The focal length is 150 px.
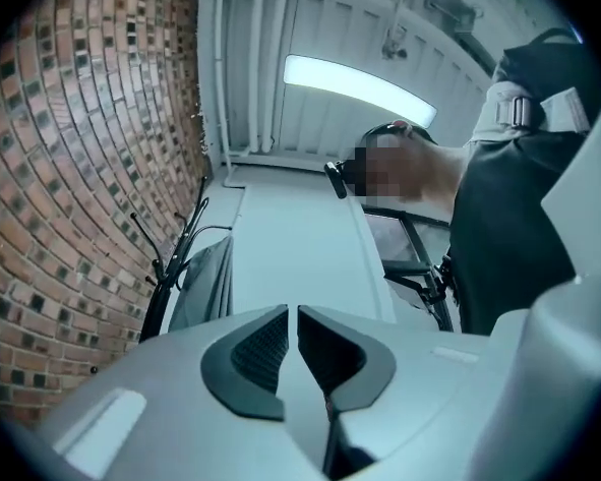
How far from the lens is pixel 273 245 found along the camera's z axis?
3.188 ft

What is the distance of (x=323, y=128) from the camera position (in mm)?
1346

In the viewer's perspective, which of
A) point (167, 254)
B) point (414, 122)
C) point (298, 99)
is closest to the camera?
point (167, 254)

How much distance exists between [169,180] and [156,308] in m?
0.75

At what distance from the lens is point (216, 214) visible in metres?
1.04

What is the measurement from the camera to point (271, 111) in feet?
3.25

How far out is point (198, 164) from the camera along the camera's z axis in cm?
95.7

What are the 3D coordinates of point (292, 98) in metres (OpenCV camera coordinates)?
(-0.057, -1.315, 1.096)

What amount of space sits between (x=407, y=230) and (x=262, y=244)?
1943 mm

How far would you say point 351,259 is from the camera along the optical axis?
1.01m

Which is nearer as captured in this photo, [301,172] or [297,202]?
[297,202]

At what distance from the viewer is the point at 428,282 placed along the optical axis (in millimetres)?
1433

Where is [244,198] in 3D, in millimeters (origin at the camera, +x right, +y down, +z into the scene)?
(-443, -331, 1143)

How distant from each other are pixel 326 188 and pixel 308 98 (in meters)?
0.90

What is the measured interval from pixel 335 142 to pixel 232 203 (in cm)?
124.7

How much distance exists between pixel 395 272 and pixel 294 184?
130.6cm

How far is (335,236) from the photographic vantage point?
110.9 cm

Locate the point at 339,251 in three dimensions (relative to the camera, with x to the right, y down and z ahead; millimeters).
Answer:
(264, 77, 1036)

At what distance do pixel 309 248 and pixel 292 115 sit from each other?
51.03 inches

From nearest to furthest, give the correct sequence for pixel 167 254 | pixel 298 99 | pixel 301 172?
pixel 167 254
pixel 298 99
pixel 301 172

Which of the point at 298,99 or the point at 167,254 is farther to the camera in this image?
the point at 298,99

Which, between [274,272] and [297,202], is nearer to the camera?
[274,272]

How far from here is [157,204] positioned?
2.003 feet
